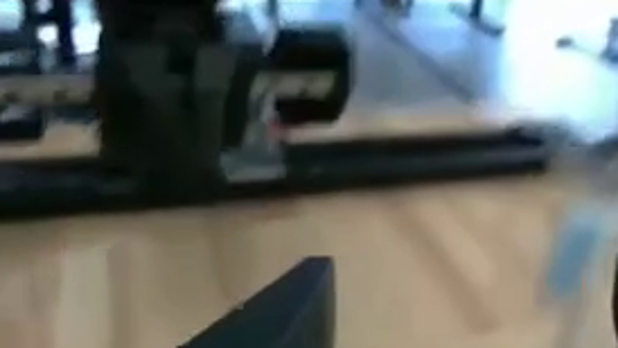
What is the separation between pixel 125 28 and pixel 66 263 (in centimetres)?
21.5

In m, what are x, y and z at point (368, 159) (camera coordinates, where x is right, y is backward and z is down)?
(0.053, -0.630, -0.013)

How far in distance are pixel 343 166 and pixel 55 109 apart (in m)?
0.287

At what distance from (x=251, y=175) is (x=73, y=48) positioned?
0.243 metres

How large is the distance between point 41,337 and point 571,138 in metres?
0.484

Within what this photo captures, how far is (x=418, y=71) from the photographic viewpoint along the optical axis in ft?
10.864

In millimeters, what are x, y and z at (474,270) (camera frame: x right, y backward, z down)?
(117, -509, 68)

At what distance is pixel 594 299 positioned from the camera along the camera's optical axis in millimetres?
480

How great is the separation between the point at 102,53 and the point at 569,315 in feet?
1.059

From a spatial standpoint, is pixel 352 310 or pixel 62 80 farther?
pixel 352 310

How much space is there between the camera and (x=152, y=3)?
370 mm

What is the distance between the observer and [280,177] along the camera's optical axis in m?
0.592

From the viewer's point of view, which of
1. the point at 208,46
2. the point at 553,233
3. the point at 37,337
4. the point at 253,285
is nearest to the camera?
the point at 208,46

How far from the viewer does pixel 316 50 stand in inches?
15.51

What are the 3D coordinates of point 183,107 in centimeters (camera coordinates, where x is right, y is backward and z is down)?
(-5.4, -34.1, -3.0)

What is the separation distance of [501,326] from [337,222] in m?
0.159

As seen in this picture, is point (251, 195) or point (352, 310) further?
point (251, 195)

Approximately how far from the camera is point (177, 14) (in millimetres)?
364

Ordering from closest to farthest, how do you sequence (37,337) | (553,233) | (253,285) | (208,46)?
(208,46)
(37,337)
(253,285)
(553,233)

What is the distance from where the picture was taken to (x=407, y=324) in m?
0.454

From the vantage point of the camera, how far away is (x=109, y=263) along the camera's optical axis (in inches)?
20.01

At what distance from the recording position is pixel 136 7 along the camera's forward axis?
362 mm

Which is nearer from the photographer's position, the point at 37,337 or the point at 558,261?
the point at 37,337
